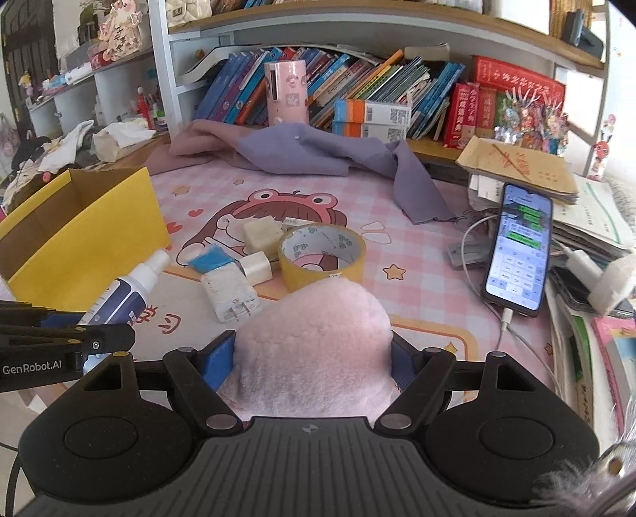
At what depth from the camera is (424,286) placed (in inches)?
12.27

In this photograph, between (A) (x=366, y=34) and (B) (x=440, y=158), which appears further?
(A) (x=366, y=34)

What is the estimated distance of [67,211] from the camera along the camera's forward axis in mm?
389

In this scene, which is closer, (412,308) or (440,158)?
(412,308)

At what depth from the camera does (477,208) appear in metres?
0.352

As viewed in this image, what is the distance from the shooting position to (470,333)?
260mm

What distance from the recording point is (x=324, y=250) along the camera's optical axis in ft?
1.159

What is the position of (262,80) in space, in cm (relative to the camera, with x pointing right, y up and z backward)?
(-10.2, 41.4, -56.7)

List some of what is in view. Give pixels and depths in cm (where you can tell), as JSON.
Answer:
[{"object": "pink plush toy", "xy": [318, 338], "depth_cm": 11.6}, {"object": "crumpled purple cloth", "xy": [318, 153], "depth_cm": 50.5}, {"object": "small blue packet", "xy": [210, 257], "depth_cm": 34.1}, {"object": "white cable", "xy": [506, 319]}]

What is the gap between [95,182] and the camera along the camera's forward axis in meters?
0.364

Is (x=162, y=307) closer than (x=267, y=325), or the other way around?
(x=267, y=325)

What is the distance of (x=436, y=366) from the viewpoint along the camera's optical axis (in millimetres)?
81

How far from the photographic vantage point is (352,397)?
10.8 cm

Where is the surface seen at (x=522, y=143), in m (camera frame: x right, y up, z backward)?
(0.403, 0.230, -0.417)

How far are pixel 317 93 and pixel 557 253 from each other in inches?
21.64

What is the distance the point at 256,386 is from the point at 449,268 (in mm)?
294

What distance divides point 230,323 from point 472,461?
268mm

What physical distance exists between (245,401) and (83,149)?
37.58 inches
